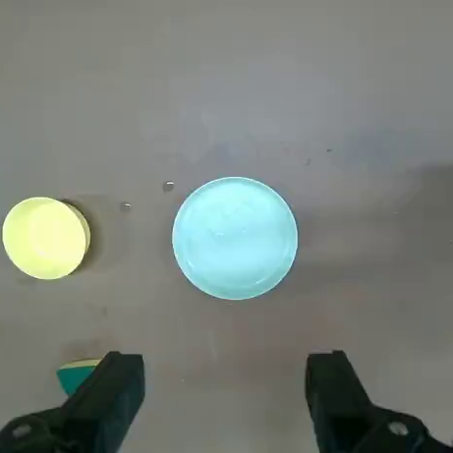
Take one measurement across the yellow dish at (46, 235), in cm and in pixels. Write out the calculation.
Real size: about 11.5 cm
Edge pixels: (26, 273), (62, 202)
Size in the image = sqrt((62 - 26)^2 + (273 - 202)^2) = 80 px
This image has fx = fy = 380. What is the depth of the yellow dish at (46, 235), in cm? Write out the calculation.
Depth = focal length * real size / size in the image = 380 * 11.5 / 80 = 54.6 cm
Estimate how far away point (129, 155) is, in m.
0.557
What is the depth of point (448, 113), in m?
0.542
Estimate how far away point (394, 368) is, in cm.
61.6
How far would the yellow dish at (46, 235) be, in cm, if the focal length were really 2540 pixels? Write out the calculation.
Depth = focal length * real size / size in the image = 2540 * 11.5 / 80 = 365.1 cm
